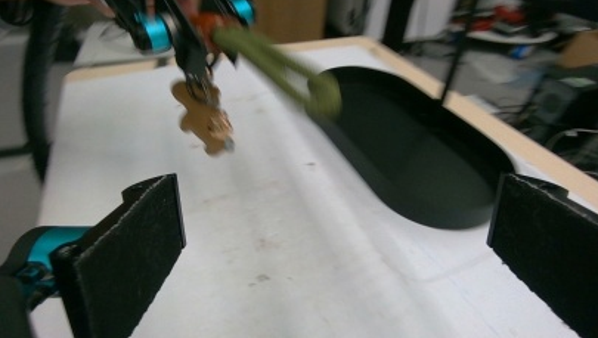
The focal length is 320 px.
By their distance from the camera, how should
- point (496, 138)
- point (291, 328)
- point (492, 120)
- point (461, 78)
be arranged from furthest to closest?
point (461, 78) > point (492, 120) > point (496, 138) > point (291, 328)

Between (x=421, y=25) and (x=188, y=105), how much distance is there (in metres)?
2.273

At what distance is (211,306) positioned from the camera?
9.11 inches

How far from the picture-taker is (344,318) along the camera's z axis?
0.229m

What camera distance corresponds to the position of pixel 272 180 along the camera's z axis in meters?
0.334

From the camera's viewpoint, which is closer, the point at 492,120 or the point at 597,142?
the point at 492,120

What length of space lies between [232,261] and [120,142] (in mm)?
215

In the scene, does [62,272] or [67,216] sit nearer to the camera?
[62,272]

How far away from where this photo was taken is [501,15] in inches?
94.76

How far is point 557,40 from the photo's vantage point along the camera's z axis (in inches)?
97.30

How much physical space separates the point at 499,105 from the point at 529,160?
1738 mm

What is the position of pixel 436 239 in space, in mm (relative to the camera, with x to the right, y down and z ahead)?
(123, 64, 286)

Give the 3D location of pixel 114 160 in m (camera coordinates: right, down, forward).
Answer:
(-0.199, -0.010, 0.345)

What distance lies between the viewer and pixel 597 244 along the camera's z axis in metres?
0.061

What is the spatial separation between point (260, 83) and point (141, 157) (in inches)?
8.72

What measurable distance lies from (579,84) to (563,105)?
94 mm

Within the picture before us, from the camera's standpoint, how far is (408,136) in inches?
15.93

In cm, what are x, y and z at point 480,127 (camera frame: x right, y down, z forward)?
(26.4, -6.0, 46.3)

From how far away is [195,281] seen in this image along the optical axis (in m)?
0.245

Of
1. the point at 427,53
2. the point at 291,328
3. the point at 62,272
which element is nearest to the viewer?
the point at 62,272

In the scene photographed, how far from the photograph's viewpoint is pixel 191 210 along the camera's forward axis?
29.8 centimetres

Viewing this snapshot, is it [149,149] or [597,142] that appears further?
[597,142]

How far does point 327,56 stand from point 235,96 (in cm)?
22.1
